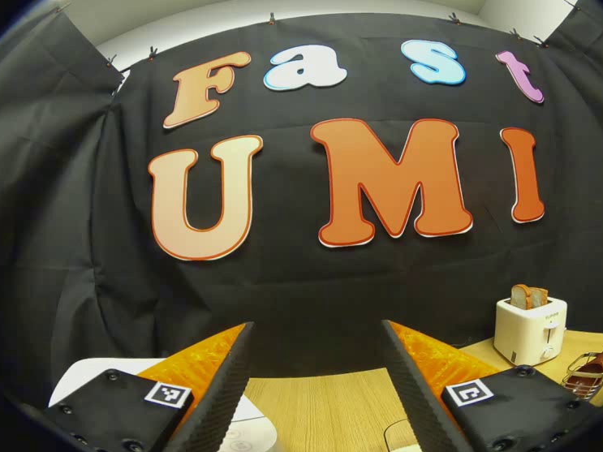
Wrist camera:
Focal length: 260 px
Is the spot at pixel x=155, y=216 at less than 50 inches from the camera?
Answer: yes
The spot at pixel x=142, y=158: less than 10 inches from camera?
Answer: no
distance camera the spot at pixel x=411, y=190
(Unit: inches)
Answer: The photo places the spot at pixel x=411, y=190 at a depth of 18.1 inches.
Which object, the spot at pixel x=220, y=39 or the spot at pixel x=346, y=116, has more distance to the camera?
Answer: Of the spot at pixel x=220, y=39 and the spot at pixel x=346, y=116, the more remote from the camera is the spot at pixel x=220, y=39.
